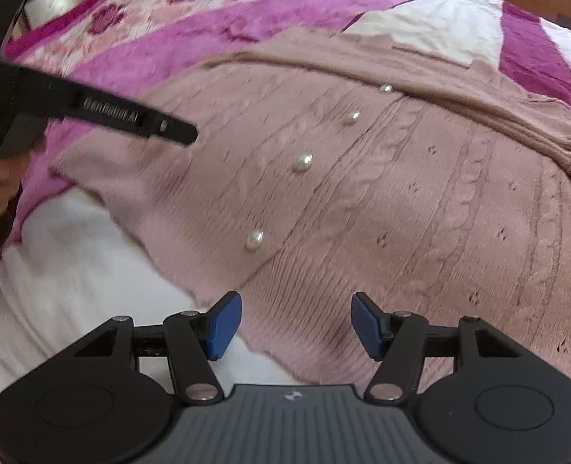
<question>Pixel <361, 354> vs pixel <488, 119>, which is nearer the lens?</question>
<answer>Pixel <361, 354>.</answer>
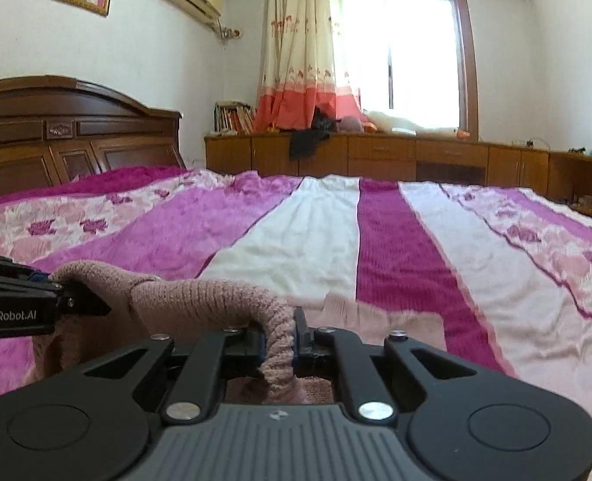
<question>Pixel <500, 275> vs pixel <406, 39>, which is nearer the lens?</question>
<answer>Pixel <500, 275>.</answer>
